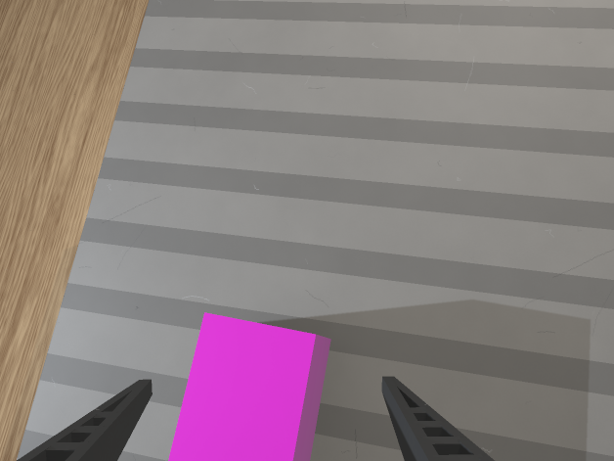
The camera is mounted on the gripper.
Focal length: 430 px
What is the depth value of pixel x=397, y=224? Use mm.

About 276 mm

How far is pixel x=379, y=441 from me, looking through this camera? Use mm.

About 244 mm

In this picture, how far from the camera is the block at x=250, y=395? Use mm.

About 182 mm

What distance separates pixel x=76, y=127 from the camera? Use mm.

About 1284 mm

